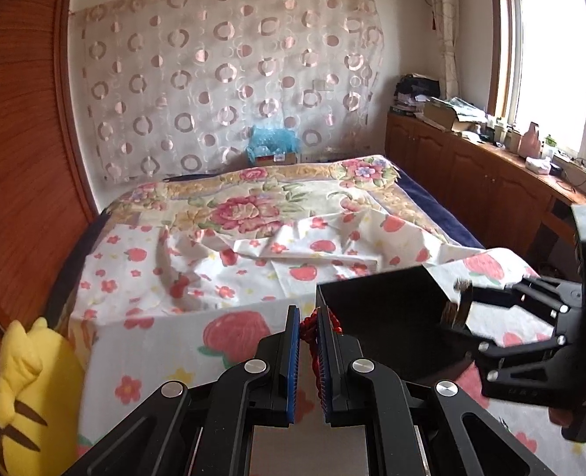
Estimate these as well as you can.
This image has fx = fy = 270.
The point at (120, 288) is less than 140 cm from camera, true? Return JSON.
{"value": true}
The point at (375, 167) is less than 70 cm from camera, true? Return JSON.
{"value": false}
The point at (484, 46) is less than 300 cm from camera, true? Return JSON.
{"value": true}
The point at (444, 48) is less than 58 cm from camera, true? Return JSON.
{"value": false}
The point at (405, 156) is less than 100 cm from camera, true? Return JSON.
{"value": false}
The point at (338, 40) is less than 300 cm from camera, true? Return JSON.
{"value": true}
